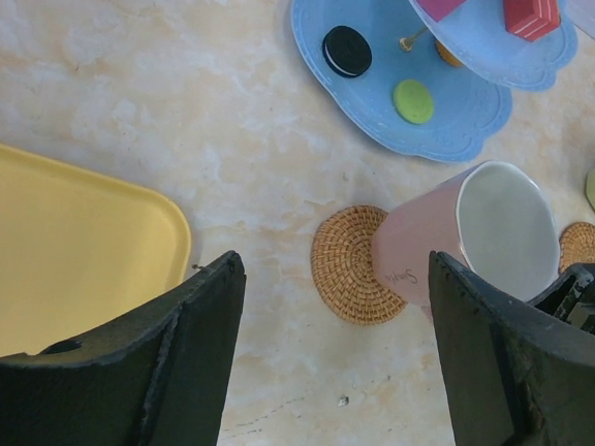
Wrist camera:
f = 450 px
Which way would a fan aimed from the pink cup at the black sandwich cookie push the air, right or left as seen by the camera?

left

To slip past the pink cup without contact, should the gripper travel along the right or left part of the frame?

left

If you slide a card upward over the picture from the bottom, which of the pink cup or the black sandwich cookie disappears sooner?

the pink cup

